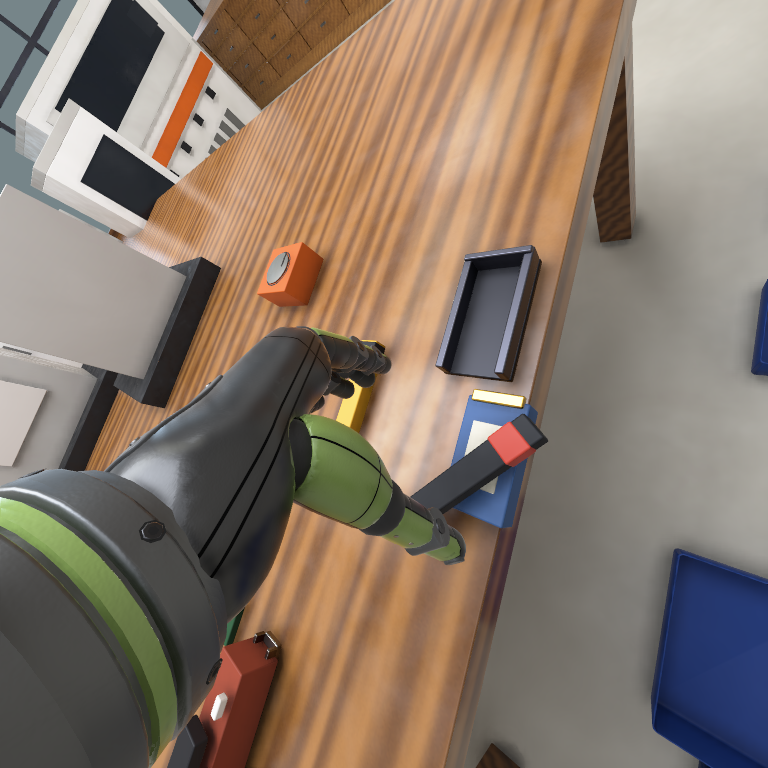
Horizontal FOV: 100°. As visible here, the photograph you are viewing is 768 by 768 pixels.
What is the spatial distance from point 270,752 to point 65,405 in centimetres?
139.1

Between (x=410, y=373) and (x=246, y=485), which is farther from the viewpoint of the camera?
(x=410, y=373)

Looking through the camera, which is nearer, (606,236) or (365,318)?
(365,318)

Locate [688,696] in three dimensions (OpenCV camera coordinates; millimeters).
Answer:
(696, 714, 736)

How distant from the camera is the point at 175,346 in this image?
90.1 cm

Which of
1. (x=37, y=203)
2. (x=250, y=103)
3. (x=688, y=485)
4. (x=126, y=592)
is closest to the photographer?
(x=126, y=592)

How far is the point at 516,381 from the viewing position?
0.33 meters

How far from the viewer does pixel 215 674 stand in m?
0.06

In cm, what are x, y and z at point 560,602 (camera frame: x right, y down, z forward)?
(50.7, 62.8, 92.5)

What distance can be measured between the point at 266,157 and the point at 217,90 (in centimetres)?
341.7

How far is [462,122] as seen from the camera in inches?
19.71

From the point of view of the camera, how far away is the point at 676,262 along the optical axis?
1.00 m

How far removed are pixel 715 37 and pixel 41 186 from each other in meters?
3.25

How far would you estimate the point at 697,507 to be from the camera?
817 mm

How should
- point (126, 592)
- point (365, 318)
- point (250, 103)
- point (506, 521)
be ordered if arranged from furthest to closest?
point (250, 103), point (365, 318), point (506, 521), point (126, 592)

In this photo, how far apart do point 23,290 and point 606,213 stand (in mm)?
1577

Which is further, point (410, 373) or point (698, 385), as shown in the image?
point (698, 385)

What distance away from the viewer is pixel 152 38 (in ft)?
9.20

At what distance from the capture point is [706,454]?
83.6 centimetres

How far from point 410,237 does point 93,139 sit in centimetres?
246.1

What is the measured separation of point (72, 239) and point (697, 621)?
68.01 inches

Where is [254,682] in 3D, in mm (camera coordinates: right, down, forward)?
(-151, 347, 374)

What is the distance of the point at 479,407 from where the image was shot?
1.032ft
